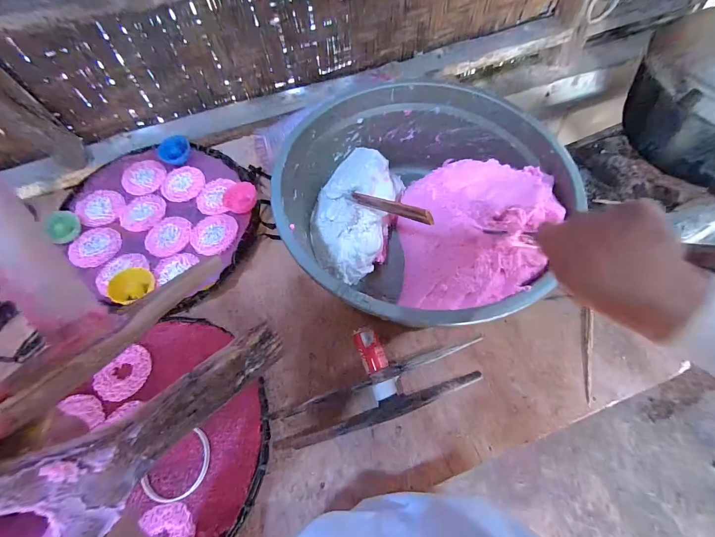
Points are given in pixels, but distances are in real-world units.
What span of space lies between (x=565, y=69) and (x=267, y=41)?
2.912ft

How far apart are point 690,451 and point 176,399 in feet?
5.946

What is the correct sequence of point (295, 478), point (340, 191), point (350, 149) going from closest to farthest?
point (295, 478) → point (340, 191) → point (350, 149)

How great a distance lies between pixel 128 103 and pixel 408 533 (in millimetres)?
992

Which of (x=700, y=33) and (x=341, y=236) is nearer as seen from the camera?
(x=341, y=236)

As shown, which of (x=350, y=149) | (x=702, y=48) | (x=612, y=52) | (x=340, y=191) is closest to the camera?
(x=340, y=191)

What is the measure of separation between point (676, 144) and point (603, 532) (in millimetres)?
1277

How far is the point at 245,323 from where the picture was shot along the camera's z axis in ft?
1.744

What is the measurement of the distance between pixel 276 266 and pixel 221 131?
1.575 feet

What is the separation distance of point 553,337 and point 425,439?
0.850 feet

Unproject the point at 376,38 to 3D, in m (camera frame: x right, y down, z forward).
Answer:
(0.047, -0.580, 0.805)

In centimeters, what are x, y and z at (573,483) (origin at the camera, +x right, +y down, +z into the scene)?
(79.8, 79.6, 118.0)

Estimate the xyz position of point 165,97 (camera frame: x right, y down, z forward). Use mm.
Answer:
(-470, -418, 779)

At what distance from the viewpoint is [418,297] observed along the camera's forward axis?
1.502ft

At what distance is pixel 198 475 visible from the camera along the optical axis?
0.423m

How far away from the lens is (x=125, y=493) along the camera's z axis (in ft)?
0.502

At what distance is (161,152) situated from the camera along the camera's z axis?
0.649 metres

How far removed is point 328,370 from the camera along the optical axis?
49.9 cm

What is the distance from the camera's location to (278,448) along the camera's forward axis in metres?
0.444

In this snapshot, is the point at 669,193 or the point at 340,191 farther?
the point at 669,193

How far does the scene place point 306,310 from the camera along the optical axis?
53.9 cm

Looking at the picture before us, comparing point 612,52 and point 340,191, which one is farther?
point 612,52

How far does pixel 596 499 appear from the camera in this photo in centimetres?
116.0
